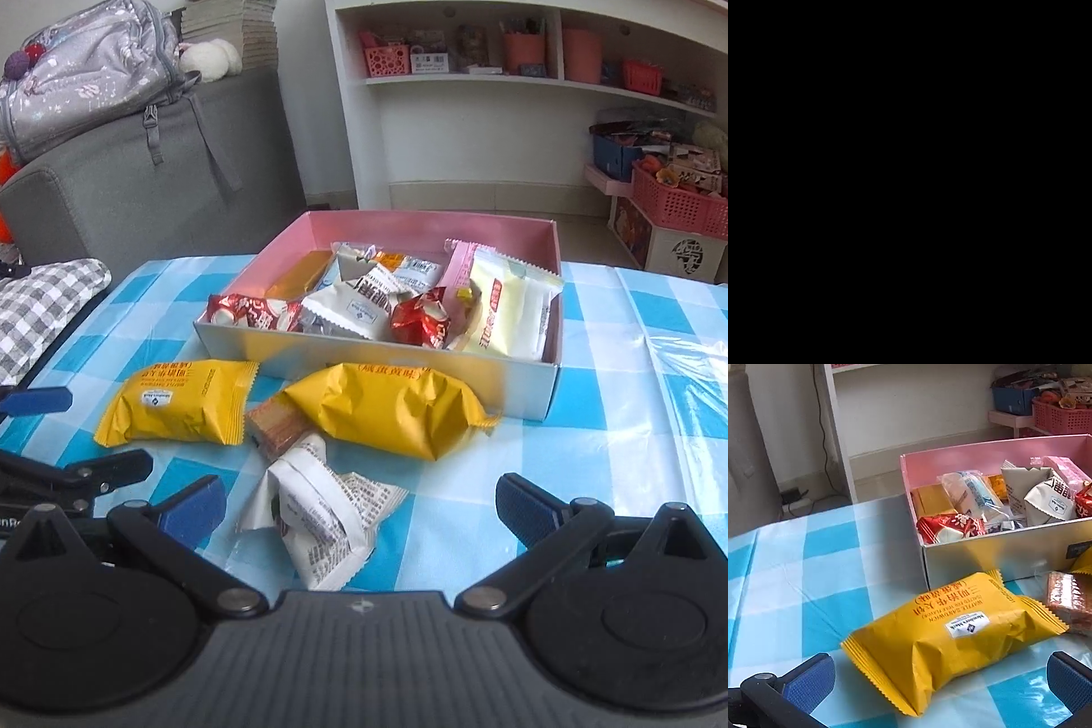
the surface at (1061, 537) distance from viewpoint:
23 cm
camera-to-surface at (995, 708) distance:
17 cm
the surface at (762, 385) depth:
94 cm
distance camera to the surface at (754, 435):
87 cm
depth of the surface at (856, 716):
17 cm
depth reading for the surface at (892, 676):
17 cm
